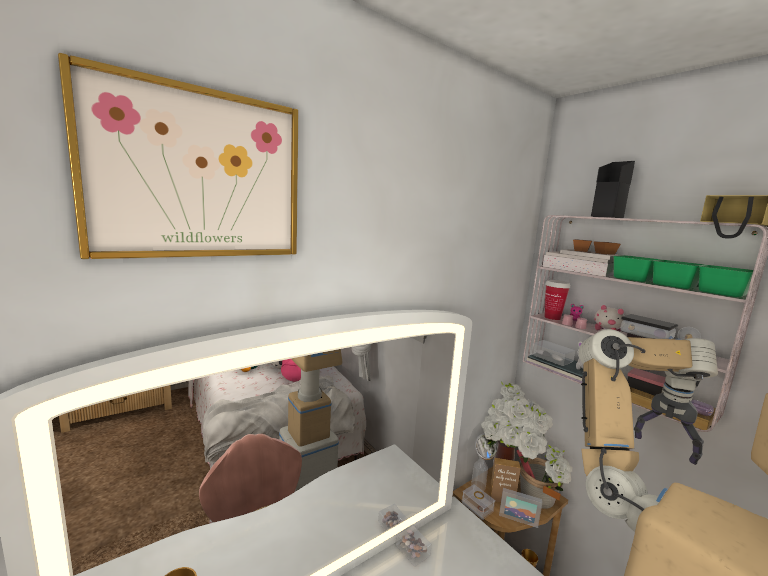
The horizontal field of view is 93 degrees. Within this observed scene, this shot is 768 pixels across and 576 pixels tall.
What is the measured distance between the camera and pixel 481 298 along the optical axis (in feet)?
4.77

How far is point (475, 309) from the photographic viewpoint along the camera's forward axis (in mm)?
1444

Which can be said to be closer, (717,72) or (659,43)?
(659,43)

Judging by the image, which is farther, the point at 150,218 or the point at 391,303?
the point at 391,303

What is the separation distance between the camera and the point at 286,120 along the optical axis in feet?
2.76

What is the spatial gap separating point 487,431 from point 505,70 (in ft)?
4.56

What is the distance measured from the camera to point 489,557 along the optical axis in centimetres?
124.9

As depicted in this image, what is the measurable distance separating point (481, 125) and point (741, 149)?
76.2 centimetres

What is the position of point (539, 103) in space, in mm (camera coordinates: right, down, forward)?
(613, -728, 1432)

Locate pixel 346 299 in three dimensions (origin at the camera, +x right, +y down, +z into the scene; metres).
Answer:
(-0.109, 0.033, 1.054)

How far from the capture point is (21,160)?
60.0 cm

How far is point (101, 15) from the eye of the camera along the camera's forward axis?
624 mm

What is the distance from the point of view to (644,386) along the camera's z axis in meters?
1.24

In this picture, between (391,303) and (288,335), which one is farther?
(391,303)

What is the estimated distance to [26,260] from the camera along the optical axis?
2.059 ft

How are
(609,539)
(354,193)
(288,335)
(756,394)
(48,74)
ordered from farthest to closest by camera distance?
(609,539), (756,394), (354,193), (288,335), (48,74)

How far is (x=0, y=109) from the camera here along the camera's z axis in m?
0.57

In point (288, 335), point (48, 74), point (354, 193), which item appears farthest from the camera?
point (354, 193)

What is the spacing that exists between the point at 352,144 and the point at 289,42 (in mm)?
261

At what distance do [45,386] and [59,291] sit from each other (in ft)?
0.55

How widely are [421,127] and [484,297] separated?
2.307 feet

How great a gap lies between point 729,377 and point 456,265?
876 mm

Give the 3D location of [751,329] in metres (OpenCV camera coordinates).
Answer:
(1.107, 0.125, 1.093)
